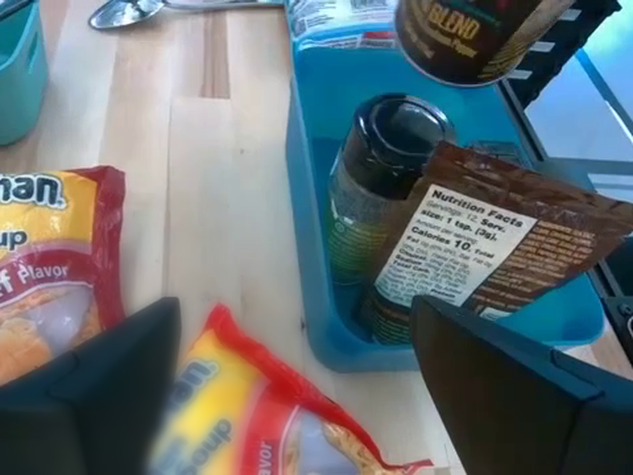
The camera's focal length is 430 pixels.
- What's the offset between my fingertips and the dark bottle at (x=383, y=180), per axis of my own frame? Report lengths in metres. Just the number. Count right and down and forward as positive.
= [0.039, -0.019, 0.079]
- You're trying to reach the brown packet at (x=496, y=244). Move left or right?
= right
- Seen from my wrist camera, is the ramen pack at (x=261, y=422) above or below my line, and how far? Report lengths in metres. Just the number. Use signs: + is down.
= 0.073
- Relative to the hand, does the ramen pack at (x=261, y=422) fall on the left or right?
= left
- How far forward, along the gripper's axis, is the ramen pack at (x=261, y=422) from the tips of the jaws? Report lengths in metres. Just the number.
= 0.041
